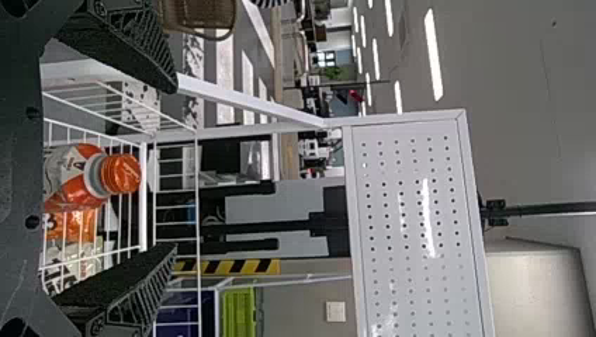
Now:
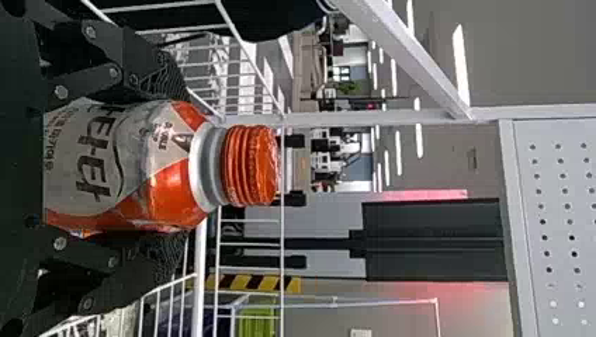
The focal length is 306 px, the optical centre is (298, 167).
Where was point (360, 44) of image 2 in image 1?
[343, 28]
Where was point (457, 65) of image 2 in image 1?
[430, 51]
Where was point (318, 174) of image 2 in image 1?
[307, 161]
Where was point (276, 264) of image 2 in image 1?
[252, 247]
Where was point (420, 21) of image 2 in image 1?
[396, 4]
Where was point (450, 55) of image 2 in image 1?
[424, 39]
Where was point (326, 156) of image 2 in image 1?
[314, 143]
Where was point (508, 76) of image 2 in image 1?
[472, 59]
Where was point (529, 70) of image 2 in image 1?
[489, 53]
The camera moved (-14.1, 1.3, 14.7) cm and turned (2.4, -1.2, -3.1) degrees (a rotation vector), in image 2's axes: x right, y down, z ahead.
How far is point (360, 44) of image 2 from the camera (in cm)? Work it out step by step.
In image 1: (343, 28)
Lens distortion: small
With the camera's turn undone = (343, 28) rotated by (-2.4, 1.2, 3.1) degrees = (356, 45)
Parallax in x = 356 − 360 = -4 px, too small to triangulate
Depth by eye ≈ 957.1 cm
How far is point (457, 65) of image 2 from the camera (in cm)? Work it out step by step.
In image 1: (430, 51)
Lens distortion: small
With the camera's turn undone = (430, 51) rotated by (-2.4, 1.2, 3.1) degrees = (441, 72)
Parallax in x = 441 − 457 = -16 px
Pixels from centre = 441 − 298 = 143 px
Depth = (focal length × move right − pixels from centre × move ahead) / parallax = (306 × (-14.1) − 143 × 14.7) / (-16) = (-4314.6 − 2102.1) / (-16) = -6416.7 / (-16) = 401.0 cm
